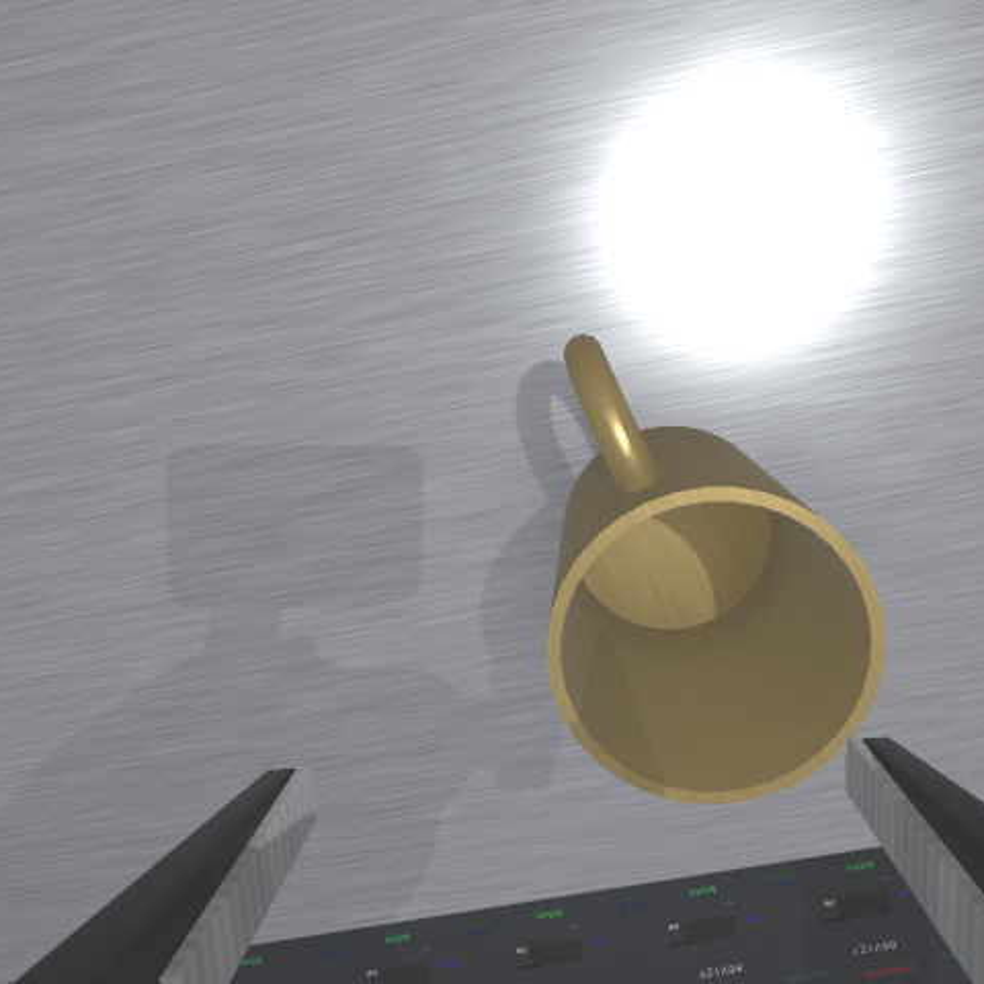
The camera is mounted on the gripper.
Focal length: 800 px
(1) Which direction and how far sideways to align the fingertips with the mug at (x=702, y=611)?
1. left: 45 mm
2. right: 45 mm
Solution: 2. right: 45 mm
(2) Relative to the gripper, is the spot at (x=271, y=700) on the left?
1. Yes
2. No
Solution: 1. Yes
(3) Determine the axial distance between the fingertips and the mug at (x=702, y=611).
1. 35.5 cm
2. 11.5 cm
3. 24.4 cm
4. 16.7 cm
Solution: 4. 16.7 cm
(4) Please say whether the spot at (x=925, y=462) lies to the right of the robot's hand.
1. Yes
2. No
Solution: 1. Yes
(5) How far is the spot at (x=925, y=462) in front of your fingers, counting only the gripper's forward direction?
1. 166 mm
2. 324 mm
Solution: 1. 166 mm
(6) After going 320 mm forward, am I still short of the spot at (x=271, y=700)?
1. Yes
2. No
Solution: 2. No
